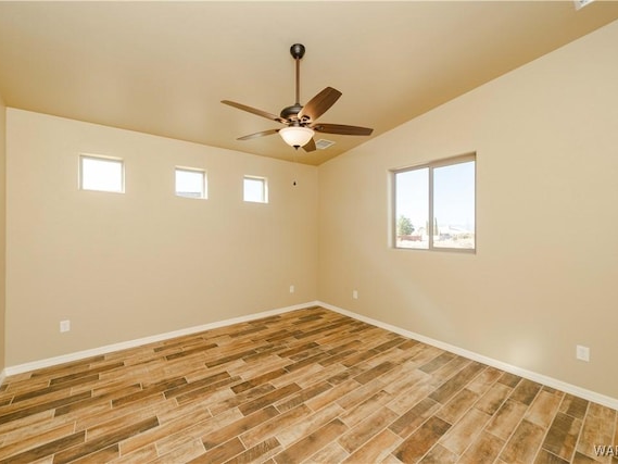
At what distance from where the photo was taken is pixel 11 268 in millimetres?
2819

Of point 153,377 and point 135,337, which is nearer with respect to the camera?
point 153,377

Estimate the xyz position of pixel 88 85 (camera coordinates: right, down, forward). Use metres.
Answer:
(-2.06, -1.37, 2.55)

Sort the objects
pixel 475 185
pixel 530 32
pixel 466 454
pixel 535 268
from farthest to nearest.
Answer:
pixel 475 185, pixel 535 268, pixel 530 32, pixel 466 454

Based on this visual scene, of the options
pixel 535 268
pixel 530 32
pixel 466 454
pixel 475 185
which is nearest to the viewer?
pixel 466 454

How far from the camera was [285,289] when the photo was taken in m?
5.01

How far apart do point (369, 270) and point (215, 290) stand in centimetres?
244

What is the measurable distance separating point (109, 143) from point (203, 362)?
112 inches

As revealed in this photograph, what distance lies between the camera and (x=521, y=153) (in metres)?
2.75

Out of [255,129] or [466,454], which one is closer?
[466,454]

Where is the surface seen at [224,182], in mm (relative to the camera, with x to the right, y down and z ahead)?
(-1328, -780, 4276)

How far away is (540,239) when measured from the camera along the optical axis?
2653 millimetres

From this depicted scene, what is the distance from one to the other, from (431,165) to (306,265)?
282 cm

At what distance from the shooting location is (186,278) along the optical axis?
3921 mm

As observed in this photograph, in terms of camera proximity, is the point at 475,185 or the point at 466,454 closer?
the point at 466,454

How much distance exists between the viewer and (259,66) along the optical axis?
2448 mm

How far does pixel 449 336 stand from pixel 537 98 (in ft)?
8.85

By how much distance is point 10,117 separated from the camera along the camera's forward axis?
2815 mm

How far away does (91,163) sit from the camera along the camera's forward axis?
11.0 ft

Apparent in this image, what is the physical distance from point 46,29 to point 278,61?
1.65 metres

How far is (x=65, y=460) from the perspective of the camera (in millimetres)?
1747

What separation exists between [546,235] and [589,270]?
1.35ft

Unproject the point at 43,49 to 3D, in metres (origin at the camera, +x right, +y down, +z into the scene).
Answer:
(-2.03, -1.39, 2.08)
